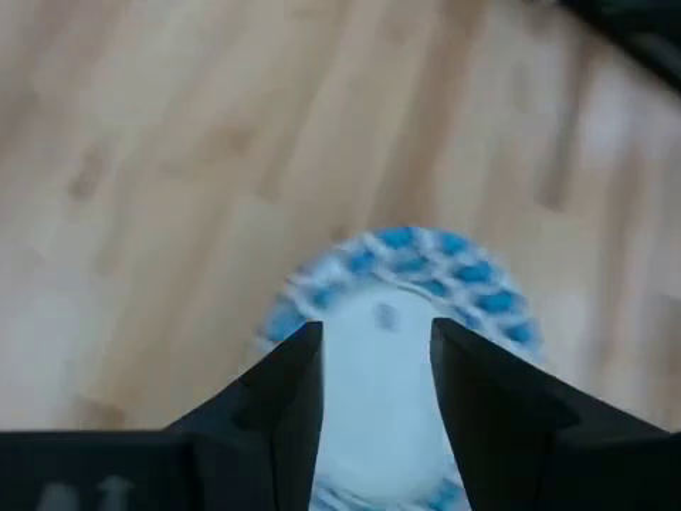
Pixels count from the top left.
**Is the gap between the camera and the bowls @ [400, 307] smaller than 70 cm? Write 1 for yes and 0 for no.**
1

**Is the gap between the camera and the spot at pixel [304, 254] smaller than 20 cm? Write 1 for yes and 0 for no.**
0

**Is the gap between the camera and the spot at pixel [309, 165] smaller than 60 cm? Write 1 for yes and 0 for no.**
1

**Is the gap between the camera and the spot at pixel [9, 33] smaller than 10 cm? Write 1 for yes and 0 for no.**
0

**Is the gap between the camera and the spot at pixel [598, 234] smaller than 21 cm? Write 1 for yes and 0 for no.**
0

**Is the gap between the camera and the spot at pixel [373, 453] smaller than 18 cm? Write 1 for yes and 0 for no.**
0

